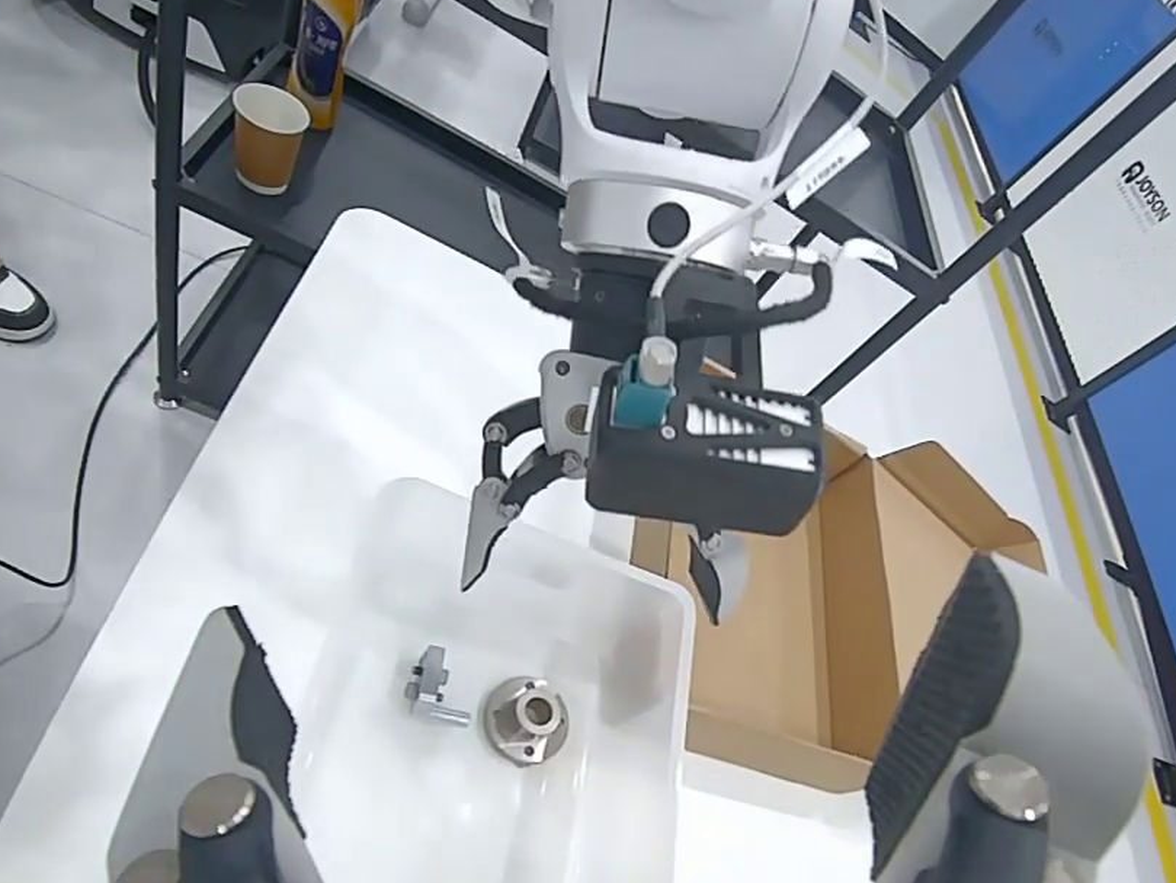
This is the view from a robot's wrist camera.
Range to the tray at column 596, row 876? 39.7 cm
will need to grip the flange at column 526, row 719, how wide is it 4.9 cm
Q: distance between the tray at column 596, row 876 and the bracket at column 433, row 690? 13.9 cm
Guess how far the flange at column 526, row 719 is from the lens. 41.5 cm
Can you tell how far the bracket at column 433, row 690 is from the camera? 40.3 cm
